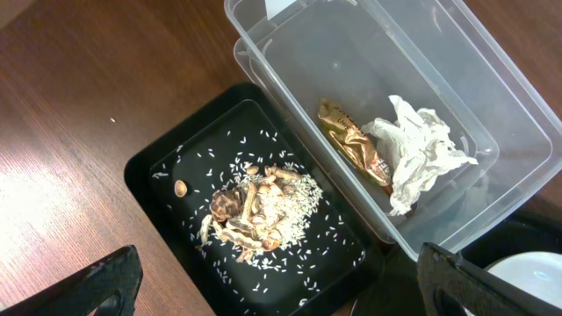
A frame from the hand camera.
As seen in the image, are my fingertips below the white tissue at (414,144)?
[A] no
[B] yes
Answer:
B
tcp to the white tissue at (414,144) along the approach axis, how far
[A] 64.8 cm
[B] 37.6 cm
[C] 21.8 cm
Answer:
C
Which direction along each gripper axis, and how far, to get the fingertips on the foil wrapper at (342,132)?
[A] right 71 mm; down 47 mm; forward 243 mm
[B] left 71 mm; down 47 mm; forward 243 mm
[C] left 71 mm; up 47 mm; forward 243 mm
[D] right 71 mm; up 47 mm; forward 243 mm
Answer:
A
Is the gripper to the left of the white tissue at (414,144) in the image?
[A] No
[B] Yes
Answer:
B
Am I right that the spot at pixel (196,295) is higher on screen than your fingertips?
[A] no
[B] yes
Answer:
A
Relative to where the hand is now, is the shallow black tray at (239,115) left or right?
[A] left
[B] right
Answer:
A
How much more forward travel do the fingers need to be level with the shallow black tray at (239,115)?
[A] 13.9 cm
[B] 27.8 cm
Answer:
B
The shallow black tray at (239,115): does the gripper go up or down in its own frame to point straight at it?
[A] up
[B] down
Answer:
B
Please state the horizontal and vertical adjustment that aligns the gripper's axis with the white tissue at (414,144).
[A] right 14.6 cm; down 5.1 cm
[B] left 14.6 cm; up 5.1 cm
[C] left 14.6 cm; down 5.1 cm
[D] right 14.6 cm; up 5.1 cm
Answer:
A
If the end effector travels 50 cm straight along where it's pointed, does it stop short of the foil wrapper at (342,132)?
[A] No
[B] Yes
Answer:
A
